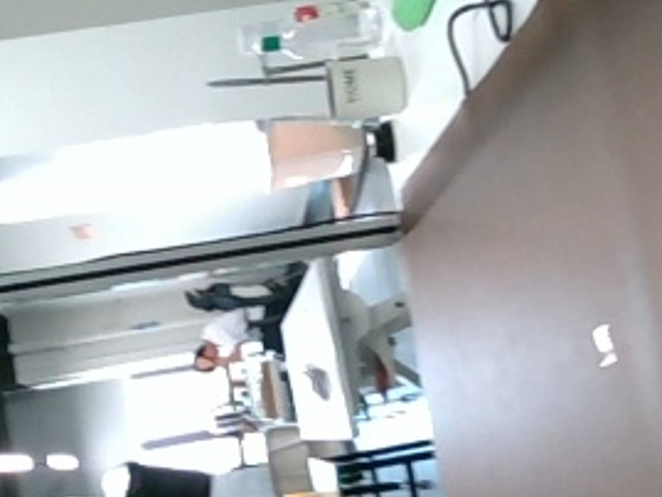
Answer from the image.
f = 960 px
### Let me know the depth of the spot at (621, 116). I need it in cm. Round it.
68 centimeters

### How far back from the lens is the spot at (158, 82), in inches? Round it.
120 inches

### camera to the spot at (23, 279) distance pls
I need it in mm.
1344 millimeters

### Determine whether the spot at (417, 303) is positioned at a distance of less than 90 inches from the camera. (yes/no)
yes

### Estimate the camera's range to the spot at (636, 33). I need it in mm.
646 millimeters

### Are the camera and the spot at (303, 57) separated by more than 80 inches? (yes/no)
no

